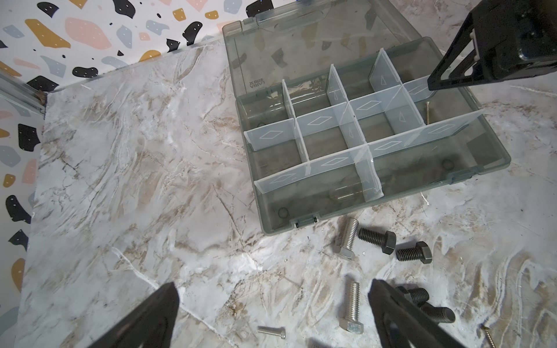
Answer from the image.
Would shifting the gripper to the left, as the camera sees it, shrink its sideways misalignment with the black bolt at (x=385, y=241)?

No

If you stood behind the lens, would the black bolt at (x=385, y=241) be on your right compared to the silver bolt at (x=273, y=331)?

Yes

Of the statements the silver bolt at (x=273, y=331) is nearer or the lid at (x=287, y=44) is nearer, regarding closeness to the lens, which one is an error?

The lid is nearer

